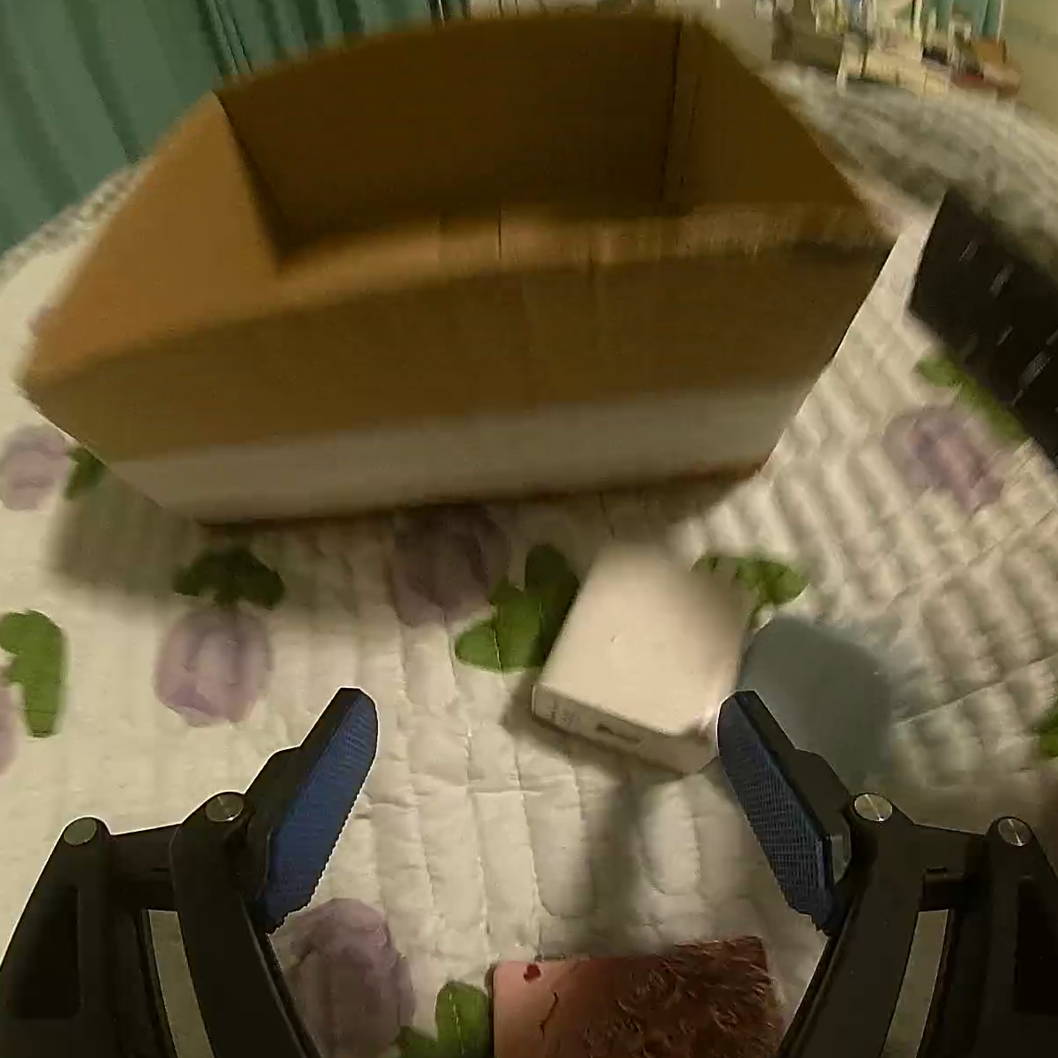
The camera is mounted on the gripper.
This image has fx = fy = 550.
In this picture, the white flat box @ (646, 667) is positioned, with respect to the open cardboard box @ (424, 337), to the right.
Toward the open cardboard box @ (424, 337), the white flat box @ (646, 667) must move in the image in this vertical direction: up.
